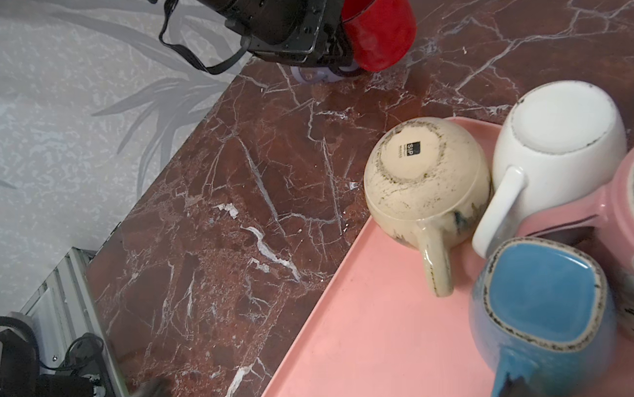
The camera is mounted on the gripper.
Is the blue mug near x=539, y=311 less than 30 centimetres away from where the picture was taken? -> yes
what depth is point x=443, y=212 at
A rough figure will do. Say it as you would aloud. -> twenty-four centimetres
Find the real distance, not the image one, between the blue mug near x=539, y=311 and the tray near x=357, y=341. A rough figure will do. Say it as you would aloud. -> seventeen centimetres
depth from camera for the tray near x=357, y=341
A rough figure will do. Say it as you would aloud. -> twenty-nine centimetres
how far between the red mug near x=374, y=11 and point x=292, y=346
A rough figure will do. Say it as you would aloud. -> thirty-one centimetres
